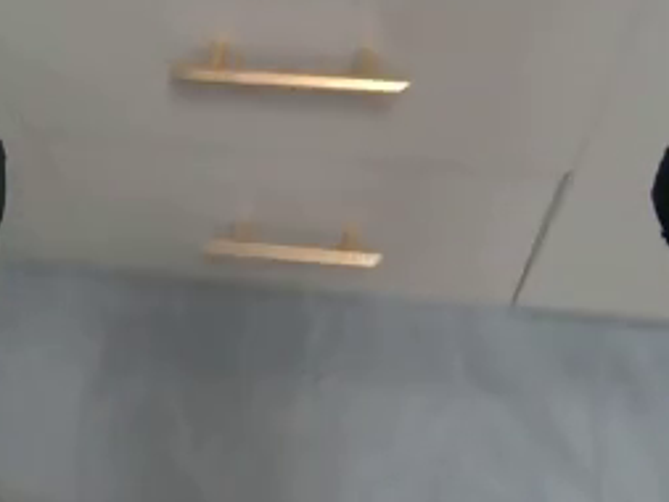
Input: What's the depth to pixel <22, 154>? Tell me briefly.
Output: Approximately 63.4 cm.
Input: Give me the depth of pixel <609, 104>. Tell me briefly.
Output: About 53.9 cm.
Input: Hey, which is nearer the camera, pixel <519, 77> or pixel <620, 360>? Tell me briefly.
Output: Pixel <519, 77>, by the look of it.
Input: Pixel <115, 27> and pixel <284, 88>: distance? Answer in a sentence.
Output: I get 11.2 cm.
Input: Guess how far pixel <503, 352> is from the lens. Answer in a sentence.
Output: Its depth is about 87.5 cm.
